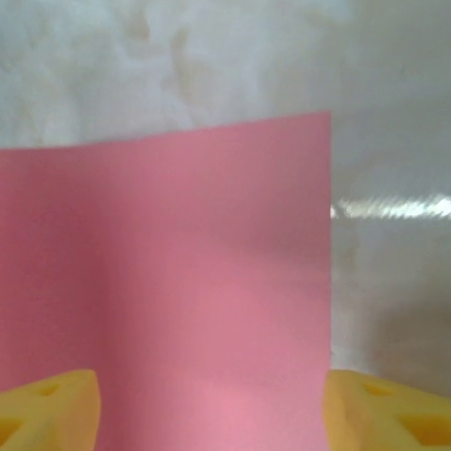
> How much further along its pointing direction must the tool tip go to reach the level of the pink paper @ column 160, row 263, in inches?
Approx. 2.2in.
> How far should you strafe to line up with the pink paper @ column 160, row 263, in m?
Just about 0.018m to the left.
